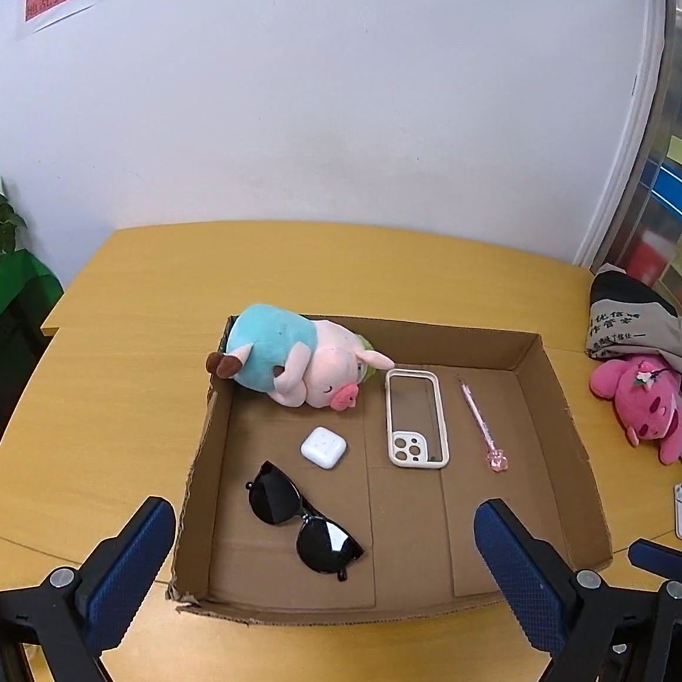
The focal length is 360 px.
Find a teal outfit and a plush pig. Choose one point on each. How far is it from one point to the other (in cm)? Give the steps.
Teal outfit: at (265, 326), depth ≈ 37.9 cm
Plush pig: at (278, 353), depth ≈ 37.9 cm
Offset in the image plane ≈ 3.2 cm
Depth offset = 37.9 - 37.9 = 0.0 cm
Total distance = √(offset in the image plane² + depth offset²) = √(3.2² + 0.0²) = 3.2 cm
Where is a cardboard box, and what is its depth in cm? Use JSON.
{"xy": [236, 566], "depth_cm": 33.1}
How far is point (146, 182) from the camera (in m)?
0.690
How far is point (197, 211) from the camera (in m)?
0.773
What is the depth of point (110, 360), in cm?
49.8
